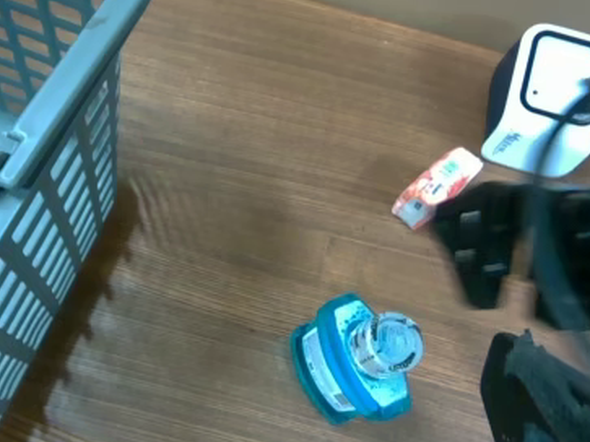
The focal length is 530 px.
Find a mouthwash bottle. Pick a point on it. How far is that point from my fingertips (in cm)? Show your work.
Where the fingertips would meet: at (216, 364), depth ≈ 9.5 cm
Mouthwash bottle: at (356, 346), depth ≈ 29.8 cm
Forward = object depth - fingertip depth = 29.8 - 9.5 = 20.3 cm
Right of the fingertips ≈ 7.8 cm
Down from the fingertips ≈ 6.2 cm
Straight-line distance = sqrt(forward^2 + right^2 + down^2) = sqrt(20.3^2 + 7.8^2 + 6.2^2) = 22.6 cm
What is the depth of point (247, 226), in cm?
48.9
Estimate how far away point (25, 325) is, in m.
0.318
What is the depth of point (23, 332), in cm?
32.0
